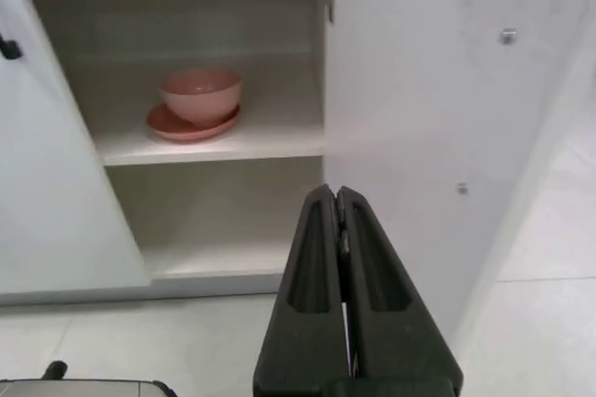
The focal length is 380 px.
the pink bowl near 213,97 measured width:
0.125 m
